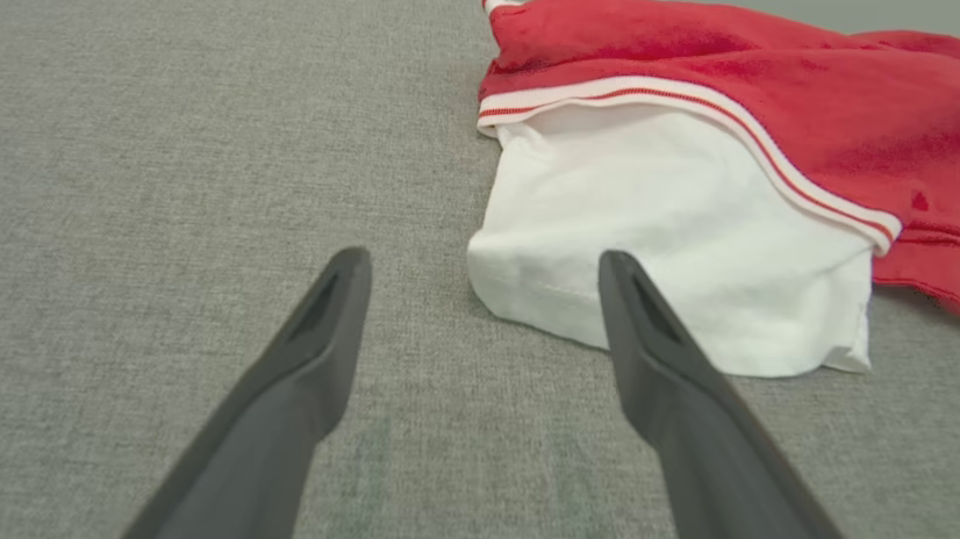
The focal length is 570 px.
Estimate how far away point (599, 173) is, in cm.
17.8
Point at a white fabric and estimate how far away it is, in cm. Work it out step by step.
Location: (630, 177)
Endpoints: (490, 198), (869, 274)
Size in pixels = √((869 − 490)² + (274 − 198)²) = 387 px
Real size ≈ 12.0 cm
Depth = focal length × real size / size in pixels = 570 × 12.0 / 387 = 17.7 cm
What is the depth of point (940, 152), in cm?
20.8
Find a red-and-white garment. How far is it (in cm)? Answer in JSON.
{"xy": [935, 157], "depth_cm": 20.7}
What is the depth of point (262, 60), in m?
0.237
